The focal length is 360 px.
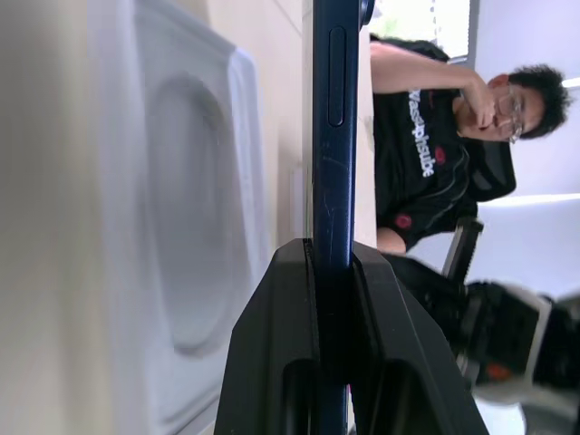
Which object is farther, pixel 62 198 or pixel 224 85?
pixel 224 85

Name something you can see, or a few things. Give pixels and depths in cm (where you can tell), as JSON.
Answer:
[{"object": "phone", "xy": [335, 136], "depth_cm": 7.6}, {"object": "insert", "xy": [182, 227]}]

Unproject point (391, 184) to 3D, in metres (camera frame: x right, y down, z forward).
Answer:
(0.270, -0.094, 0.956)

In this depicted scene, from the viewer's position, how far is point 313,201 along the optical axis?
77mm

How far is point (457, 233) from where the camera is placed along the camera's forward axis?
0.712 ft

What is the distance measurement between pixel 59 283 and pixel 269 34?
234mm

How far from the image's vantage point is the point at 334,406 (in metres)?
0.08

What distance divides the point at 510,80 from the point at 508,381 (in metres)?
1.00

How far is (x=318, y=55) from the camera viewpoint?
0.246ft

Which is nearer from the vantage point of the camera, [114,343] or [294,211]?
[114,343]

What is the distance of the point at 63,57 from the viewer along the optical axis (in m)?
0.12

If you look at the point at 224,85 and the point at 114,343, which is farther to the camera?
the point at 224,85

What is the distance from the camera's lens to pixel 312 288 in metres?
0.07

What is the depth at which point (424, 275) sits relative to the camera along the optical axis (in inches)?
7.40

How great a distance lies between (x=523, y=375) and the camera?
6.73 inches

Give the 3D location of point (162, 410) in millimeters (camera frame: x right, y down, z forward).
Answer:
(-48, 72, 134)

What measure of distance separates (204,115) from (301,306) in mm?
140

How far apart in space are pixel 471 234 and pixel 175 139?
172 millimetres
